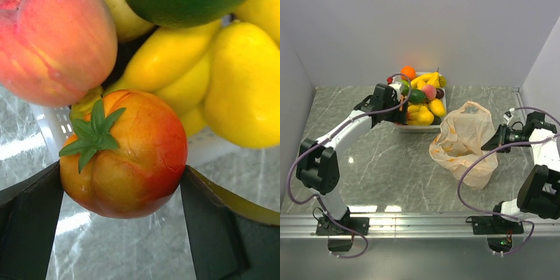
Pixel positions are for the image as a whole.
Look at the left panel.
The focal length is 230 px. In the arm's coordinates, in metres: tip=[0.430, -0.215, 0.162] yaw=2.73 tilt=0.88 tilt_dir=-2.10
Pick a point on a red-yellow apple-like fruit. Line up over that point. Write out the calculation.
Red-yellow apple-like fruit: pixel (129, 155)
Where the gripper would land: (124, 168)
Offset right in the image ≈ -0.001 m
Offset up in the image ≈ 0.010 m
Image right, in the arm's axes = (cos(yaw), sin(yaw)) = (cos(2.73), sin(2.73)) = (-0.916, 0.400)
Image up, in the arm's axes = (-sin(yaw), cos(yaw)) = (-0.400, -0.916)
Move = offset right × image right + offset up × image up = -0.001 × (-0.916, 0.400) + 0.010 × (-0.400, -0.916) = (-0.003, -0.010) m
Goal = tip + move = (0.430, -0.215) + (-0.003, -0.010) = (0.427, -0.225) m
Distance to move = √((-0.003)² + (-0.010)²) = 0.010 m
Lined up before moving (within 0.02 m)? 0.010 < 0.02, so yes
